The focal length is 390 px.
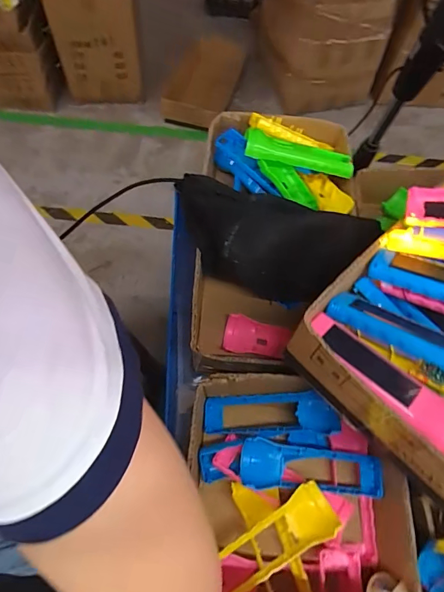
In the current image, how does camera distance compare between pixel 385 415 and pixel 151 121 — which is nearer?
pixel 385 415

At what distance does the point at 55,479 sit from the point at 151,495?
0.174ft

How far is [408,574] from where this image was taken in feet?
1.206

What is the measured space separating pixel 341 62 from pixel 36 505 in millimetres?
1576

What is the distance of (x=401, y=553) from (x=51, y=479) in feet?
1.229

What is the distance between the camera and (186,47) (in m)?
1.931

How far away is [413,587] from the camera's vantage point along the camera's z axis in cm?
36.1

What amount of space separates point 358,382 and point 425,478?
0.103 m

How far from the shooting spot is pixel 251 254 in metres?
0.491

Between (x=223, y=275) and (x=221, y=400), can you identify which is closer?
(x=221, y=400)

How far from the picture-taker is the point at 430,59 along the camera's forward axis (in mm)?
647

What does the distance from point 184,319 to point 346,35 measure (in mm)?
1257

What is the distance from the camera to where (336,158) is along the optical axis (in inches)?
22.34

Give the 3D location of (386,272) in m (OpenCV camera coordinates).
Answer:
(0.171, -0.024, 0.410)

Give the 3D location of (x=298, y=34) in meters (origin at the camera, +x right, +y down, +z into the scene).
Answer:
(0.263, -0.903, 1.363)

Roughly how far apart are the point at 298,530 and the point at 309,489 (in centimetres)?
4.1

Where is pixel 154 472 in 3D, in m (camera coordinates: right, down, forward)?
(-0.033, 0.087, 0.194)

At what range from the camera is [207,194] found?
1.647 ft

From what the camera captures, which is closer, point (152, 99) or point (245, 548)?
point (245, 548)

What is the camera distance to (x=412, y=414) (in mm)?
333

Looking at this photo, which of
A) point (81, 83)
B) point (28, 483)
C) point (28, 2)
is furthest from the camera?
point (81, 83)

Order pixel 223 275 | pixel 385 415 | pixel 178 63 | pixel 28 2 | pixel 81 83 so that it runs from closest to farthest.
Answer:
pixel 385 415 → pixel 223 275 → pixel 28 2 → pixel 81 83 → pixel 178 63

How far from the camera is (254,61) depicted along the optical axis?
189.2 centimetres
